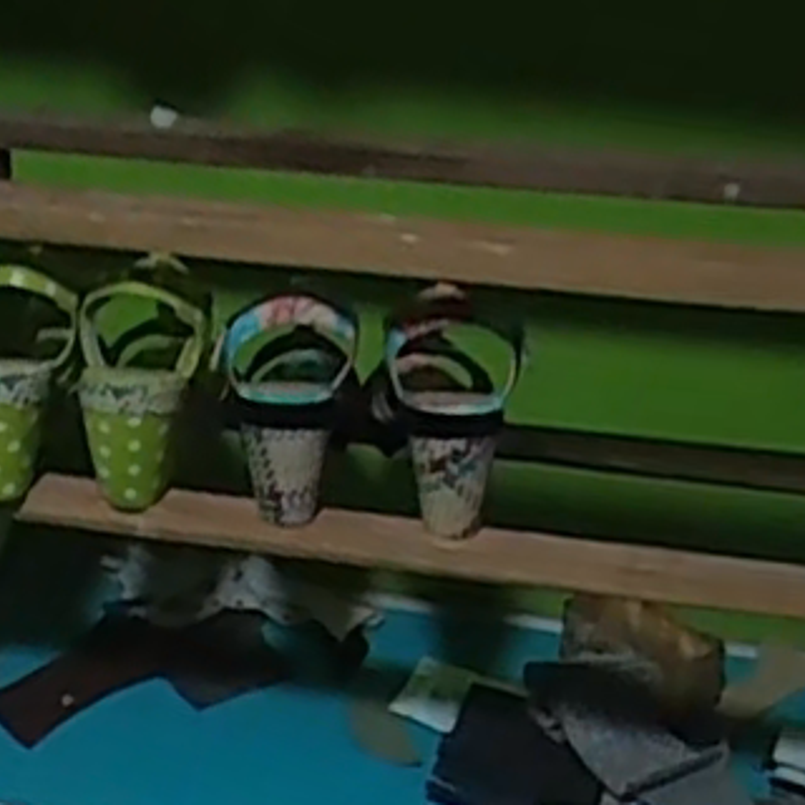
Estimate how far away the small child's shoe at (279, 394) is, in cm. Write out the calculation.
Opposite edges: (318, 295), (263, 519)
Physical size across the line of sight ≈ 14.3 cm
Apparent size = √((318 − 263)² + (519 − 295)²) = 231 px
Focal length ≈ 1410 px
Distance = focal length × physical size / apparent size = 1410 × 14.3 / 231 = 87.3 cm
